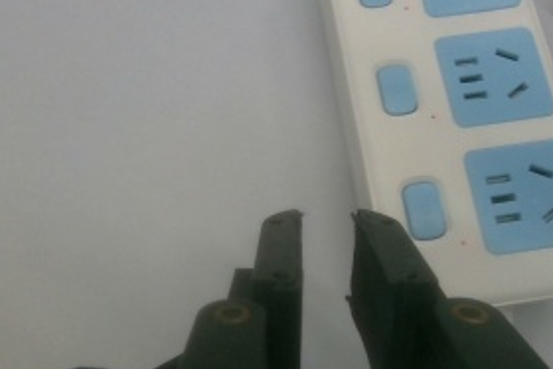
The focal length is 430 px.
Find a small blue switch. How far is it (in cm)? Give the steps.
Position in the image: (421, 196)
Edges: (418, 182), (430, 240)
Apparent size = √((430 − 418)² + (240 − 182)²) = 59 px
Actual size ≈ 1.8 cm
Depth = focal length × actual size ÷ apparent size = 430 × 1.8 ÷ 59 = 13.1 cm
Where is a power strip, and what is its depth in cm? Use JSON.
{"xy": [469, 166], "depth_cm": 13.5}
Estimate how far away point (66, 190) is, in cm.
16.7
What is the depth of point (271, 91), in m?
0.175
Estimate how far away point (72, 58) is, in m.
0.181
